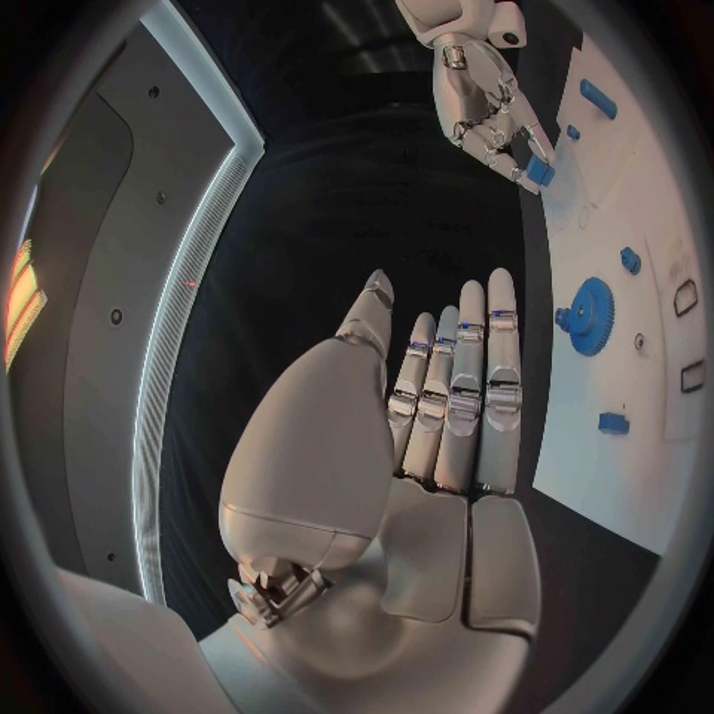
how far away is the spot at pixel (289,256) from the spot at pixel (272,243)
Measure in centimeters. Roughly is fine. Tell me briefly.
That's roughly 14 centimetres.
Which has more distance from the camera: the spot at pixel (272,243) or the spot at pixel (512,194)? Tell me briefly.
The spot at pixel (272,243) is further.
Is the distance from the camera to the spot at pixel (217,354) smaller than the distance from the camera to the spot at pixel (268,153)? Write 1 for yes and 0 for no.
1
Please determine how far apart the spot at pixel (268,153) and the spot at pixel (449,167) are. Measure in centimeters. Roughly is fine. Tell me briefly.
roughly 118 centimetres
Estimate the camera's range to the spot at pixel (449,167). Measure in centimeters. Roughly is fine. Tell me briefly.
About 63 centimetres.
Where along the depth axis is the spot at pixel (253,307), counting from the camera? Measure in centimeters. Roughly is fine. Tell me briefly.
Approximately 80 centimetres.
From the camera, how far is the spot at pixel (289,256)? Measure in centimeters. Roughly is fine. Tell me briefly.
Looks like 78 centimetres.
